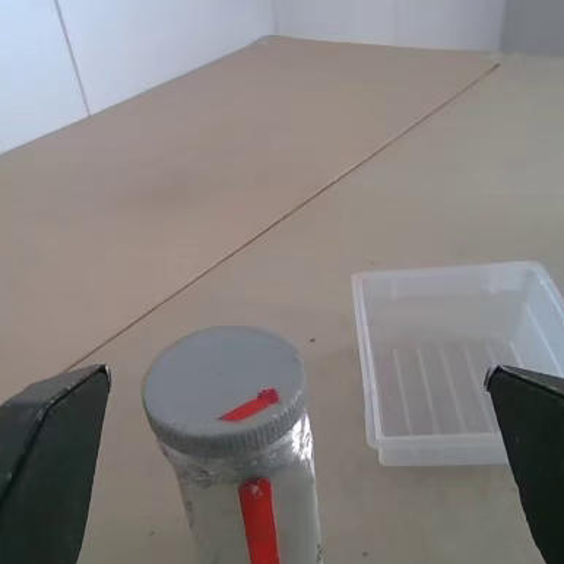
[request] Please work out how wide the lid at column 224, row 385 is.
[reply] To fit around the lid at column 224, row 385, the fingers should spread 46 mm.
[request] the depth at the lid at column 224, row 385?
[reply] The distance between the lens and the lid at column 224, row 385 is 165 mm.
